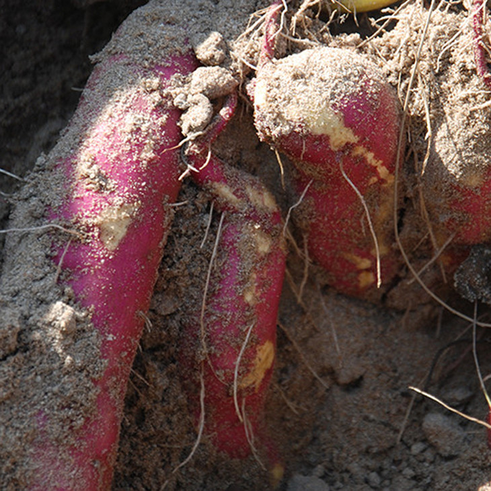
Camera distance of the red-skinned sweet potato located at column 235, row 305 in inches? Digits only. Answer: 18
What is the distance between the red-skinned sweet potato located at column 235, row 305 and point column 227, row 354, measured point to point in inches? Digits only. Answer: 1
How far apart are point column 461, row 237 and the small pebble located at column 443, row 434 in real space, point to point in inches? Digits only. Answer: 4
